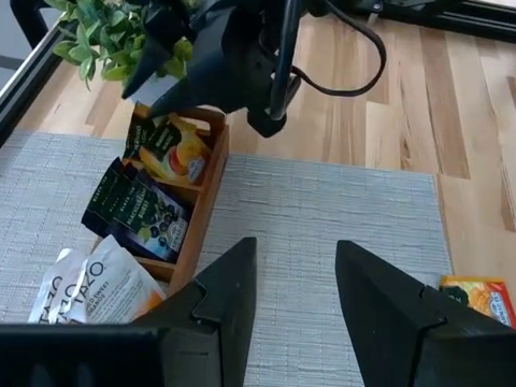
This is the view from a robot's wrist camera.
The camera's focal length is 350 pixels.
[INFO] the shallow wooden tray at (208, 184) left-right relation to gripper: Left
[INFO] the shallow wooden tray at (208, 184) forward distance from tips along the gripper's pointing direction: 21.8 centimetres
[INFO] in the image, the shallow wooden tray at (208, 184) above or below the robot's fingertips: Above
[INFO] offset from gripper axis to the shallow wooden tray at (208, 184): Left by 7.2 centimetres, down by 4.6 centimetres
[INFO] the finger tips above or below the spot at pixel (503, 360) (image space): Above
